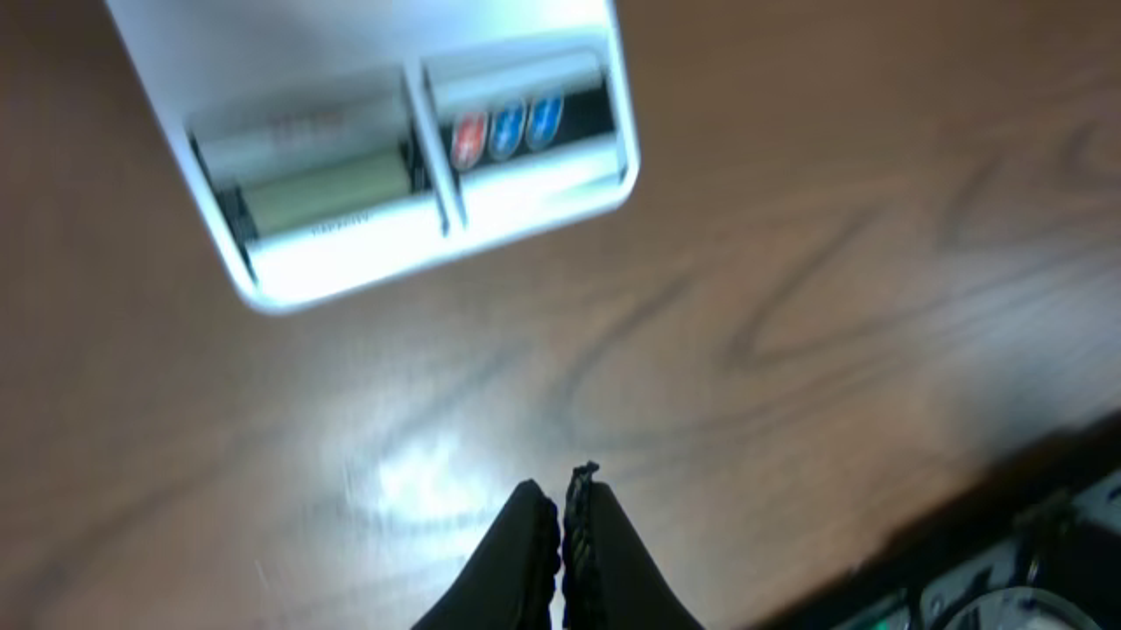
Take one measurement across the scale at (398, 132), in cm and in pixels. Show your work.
Real size ≈ 15.5 cm
Opposite edges: (176, 156), (638, 156)
Apparent size = 638 - 176 = 462 px
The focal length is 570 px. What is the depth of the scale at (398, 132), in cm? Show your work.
Depth = focal length * real size / apparent size = 570 * 15.5 / 462 = 19.1 cm
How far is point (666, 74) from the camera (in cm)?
23.5
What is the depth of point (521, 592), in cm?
6.3
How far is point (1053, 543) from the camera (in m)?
0.323
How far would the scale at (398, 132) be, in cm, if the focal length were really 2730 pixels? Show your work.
Depth = focal length * real size / apparent size = 2730 * 15.5 / 462 = 91.6 cm
